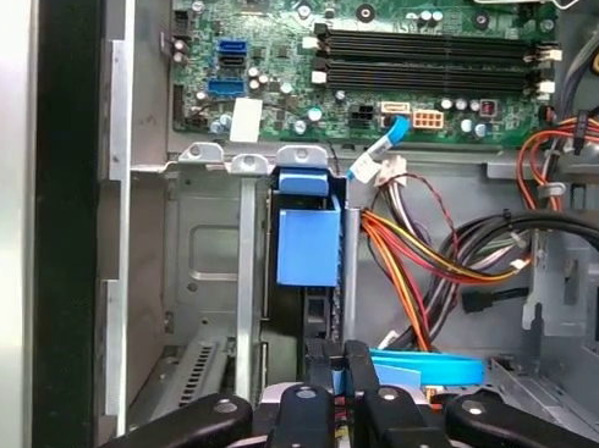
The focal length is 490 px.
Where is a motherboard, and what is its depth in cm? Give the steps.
Pixel: (328, 5)
Opposite edges: (175, 1), (557, 13)
Apparent size = sqrt((557 - 175)**2 + (13 - 1)**2) = 382 px
True size ~ 24.3 cm
Distance from the camera = focal length * true size / apparent size = 490 * 24.3 / 382 = 31.2 cm
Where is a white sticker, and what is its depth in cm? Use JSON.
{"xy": [247, 115], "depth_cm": 24.6}
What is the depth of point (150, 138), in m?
0.269
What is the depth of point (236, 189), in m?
0.318
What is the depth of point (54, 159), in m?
0.146
